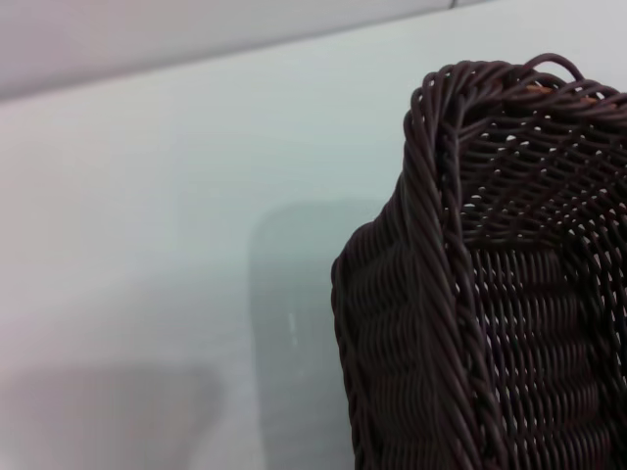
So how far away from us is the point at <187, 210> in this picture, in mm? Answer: approximately 361 millimeters
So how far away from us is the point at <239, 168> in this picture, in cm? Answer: approximately 38.5 centimeters
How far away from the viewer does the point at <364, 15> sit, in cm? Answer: approximately 48.6 centimeters
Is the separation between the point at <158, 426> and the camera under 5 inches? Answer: no
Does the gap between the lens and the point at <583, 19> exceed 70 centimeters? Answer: no
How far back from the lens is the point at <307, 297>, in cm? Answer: approximately 34.2 centimeters
